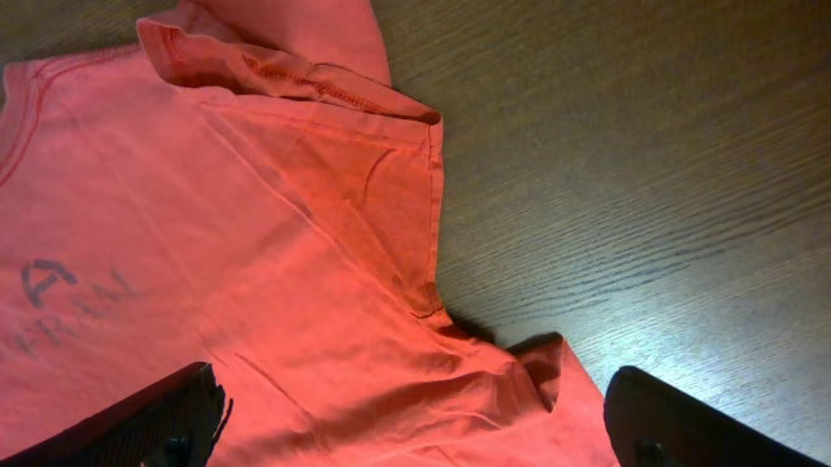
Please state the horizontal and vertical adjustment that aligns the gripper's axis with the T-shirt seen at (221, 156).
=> Left by 125 mm, up by 3 mm.
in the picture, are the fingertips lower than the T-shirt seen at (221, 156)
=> Yes.
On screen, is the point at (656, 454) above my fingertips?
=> No.
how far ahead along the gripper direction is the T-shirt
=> 195 mm.
